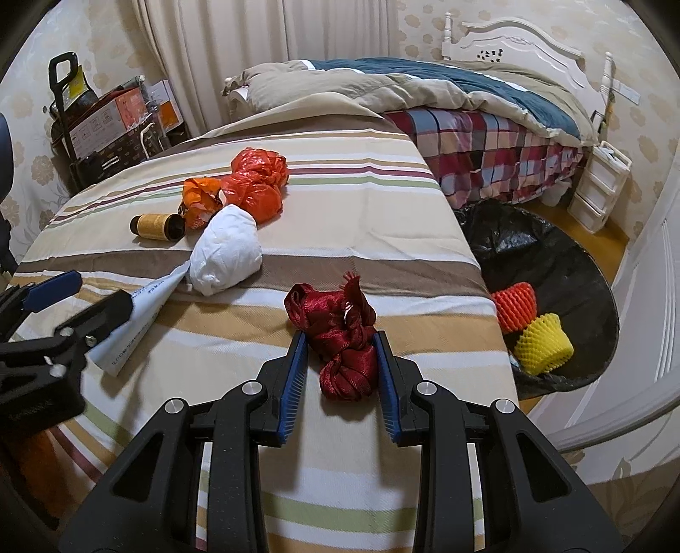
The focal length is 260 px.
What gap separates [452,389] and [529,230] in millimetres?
327

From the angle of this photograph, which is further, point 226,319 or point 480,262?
point 480,262

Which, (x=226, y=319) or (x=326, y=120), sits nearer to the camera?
(x=226, y=319)

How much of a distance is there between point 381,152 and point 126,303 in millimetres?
277

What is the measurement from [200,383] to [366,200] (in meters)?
0.175

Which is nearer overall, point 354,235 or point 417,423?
point 417,423

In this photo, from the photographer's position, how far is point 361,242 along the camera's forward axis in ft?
0.570

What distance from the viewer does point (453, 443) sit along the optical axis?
5.3 centimetres

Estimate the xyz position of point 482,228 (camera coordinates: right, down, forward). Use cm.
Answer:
(19.6, -6.4, 32.4)

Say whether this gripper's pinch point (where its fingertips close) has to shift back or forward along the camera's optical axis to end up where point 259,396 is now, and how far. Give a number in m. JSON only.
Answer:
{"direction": "back", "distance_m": 0.057}

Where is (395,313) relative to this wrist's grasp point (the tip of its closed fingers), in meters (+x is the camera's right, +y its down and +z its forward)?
(0.028, -0.016, 0.008)

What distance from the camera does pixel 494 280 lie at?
340 mm

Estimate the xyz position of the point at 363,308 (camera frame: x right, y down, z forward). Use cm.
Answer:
(1.0, 1.5, 11.5)

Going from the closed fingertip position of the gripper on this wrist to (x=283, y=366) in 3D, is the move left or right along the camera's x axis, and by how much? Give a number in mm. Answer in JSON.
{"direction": "left", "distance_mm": 22}

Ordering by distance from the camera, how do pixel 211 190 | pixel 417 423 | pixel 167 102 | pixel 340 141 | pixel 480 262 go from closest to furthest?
pixel 417 423
pixel 211 190
pixel 340 141
pixel 480 262
pixel 167 102

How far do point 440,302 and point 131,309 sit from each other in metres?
0.172

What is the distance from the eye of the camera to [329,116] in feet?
1.096

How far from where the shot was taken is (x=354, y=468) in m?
0.088

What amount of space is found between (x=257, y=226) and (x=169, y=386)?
0.132 metres

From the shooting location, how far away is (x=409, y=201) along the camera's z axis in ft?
0.669

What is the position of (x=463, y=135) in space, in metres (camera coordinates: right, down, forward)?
(0.302, -0.341, 0.532)

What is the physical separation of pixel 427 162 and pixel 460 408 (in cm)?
57.4

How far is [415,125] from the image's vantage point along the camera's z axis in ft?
1.519

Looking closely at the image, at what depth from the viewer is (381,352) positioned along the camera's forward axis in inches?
4.01

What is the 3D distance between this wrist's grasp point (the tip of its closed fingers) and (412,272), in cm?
6.1

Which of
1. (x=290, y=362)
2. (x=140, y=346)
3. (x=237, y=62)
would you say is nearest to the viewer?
(x=290, y=362)

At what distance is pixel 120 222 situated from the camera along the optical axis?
0.747ft
